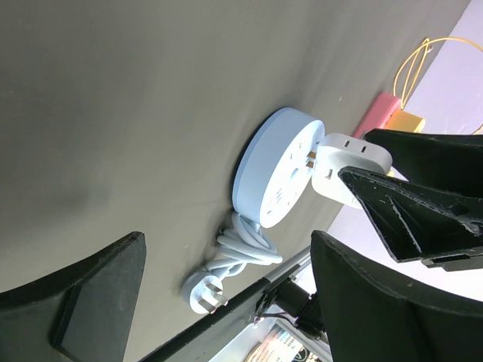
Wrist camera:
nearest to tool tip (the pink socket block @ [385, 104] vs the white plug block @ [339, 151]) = white plug block
